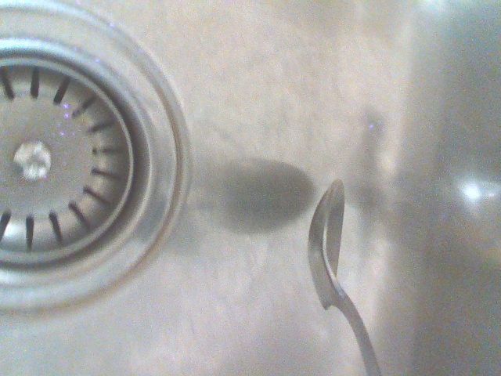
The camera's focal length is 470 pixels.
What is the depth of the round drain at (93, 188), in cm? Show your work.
True size: about 11.2 cm
Edge pixels: (93, 17), (93, 293)
Apparent size = 293 - 17 = 276 px
Distance from the camera = focal length * true size / apparent size = 470 * 11.2 / 276 = 19.1 cm
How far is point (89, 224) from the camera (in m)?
0.209
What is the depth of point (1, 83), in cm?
19.1
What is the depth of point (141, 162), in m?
0.208
